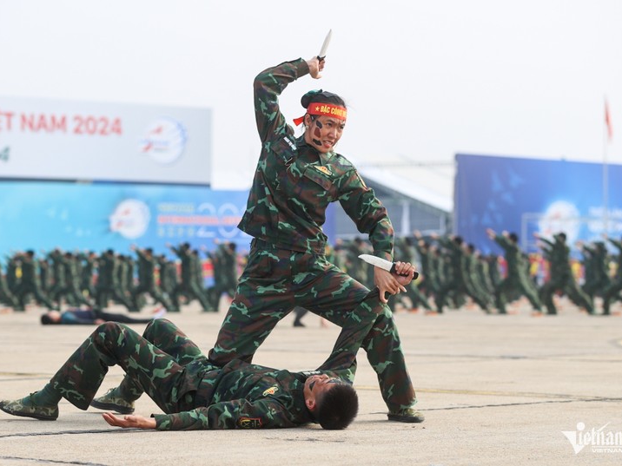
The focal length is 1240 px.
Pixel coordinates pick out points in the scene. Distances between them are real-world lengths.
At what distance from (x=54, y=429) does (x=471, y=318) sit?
2040 cm

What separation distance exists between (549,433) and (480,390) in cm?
269

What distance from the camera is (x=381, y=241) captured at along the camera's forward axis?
6.65 m

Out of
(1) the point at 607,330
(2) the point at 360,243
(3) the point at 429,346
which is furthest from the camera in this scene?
(2) the point at 360,243

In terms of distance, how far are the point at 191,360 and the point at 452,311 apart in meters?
26.9

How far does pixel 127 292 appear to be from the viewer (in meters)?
37.5

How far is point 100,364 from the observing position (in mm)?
6269

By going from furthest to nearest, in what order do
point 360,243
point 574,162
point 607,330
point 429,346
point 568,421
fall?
point 574,162
point 360,243
point 607,330
point 429,346
point 568,421

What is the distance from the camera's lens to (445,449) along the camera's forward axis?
17.6 ft

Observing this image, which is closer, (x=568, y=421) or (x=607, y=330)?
(x=568, y=421)

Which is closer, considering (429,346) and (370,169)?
(429,346)

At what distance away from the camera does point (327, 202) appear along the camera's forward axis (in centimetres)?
673

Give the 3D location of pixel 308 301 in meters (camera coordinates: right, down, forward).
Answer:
(-0.01, 0.37, 6.64)

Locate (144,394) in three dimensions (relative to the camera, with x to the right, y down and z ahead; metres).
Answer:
(-1.13, 1.09, 8.37)

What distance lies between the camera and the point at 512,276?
93.9ft

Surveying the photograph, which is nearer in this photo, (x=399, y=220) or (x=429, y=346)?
(x=429, y=346)

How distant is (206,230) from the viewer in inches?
2160

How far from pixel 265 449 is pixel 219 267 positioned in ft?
91.4

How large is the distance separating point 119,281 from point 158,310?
11.7 m

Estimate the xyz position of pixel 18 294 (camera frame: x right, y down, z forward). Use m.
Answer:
(-7.42, 1.57, 31.45)

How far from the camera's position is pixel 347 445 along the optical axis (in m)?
5.44

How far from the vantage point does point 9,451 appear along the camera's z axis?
508 cm

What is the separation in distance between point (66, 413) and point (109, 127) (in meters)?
47.1
